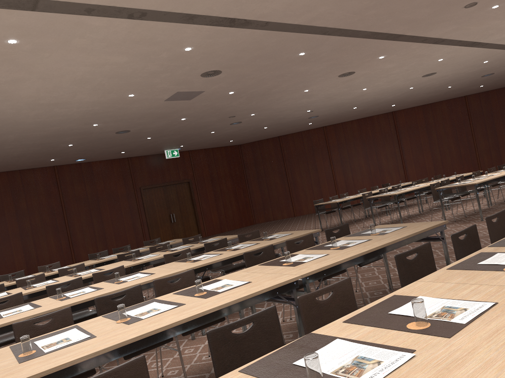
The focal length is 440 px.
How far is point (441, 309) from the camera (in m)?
2.116
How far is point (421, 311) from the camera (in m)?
1.935
